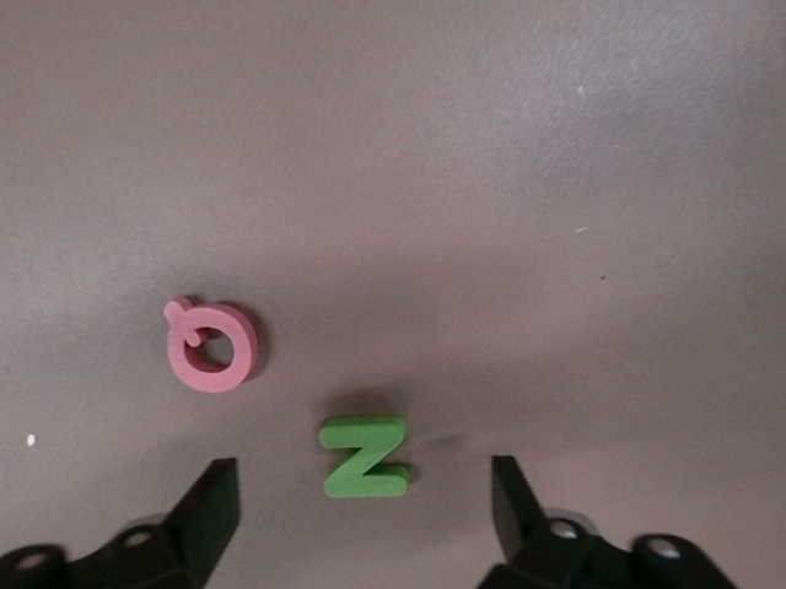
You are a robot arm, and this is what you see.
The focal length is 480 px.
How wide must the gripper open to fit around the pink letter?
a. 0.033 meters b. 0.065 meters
a. 0.033 meters
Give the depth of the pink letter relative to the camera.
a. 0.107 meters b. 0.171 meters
b. 0.171 meters
